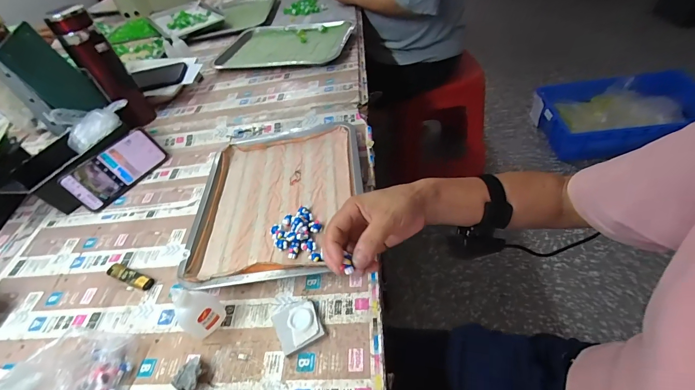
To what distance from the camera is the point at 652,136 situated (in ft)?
4.117

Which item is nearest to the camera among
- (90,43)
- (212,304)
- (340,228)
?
(340,228)

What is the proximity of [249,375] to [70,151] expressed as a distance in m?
0.545

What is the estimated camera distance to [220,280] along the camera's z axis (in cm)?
41.9

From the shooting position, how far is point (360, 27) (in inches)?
33.03

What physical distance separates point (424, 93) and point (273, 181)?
2.337 ft

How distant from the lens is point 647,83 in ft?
4.360

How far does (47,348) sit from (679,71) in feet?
6.868

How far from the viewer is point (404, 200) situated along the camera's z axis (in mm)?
344

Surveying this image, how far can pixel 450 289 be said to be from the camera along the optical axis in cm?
110.9

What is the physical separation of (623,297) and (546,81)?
1.044 metres

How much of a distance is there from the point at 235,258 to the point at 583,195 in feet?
1.431

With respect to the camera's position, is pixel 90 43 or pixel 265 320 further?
pixel 90 43

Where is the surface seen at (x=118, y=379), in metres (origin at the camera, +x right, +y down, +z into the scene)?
(-0.255, 0.206, 0.366)

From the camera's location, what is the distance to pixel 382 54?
95.9 centimetres

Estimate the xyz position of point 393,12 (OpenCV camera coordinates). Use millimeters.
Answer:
(121, -482, 864)

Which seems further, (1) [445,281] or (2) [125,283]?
(1) [445,281]

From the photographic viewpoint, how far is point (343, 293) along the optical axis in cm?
40.6

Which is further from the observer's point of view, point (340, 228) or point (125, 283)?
point (125, 283)

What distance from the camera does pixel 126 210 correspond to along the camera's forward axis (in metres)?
0.568

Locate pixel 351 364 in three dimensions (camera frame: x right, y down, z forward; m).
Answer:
(0.004, 0.180, 0.347)

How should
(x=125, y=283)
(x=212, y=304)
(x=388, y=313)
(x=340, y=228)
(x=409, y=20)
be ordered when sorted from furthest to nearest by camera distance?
(x=388, y=313)
(x=409, y=20)
(x=125, y=283)
(x=212, y=304)
(x=340, y=228)

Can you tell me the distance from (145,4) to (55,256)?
1086mm
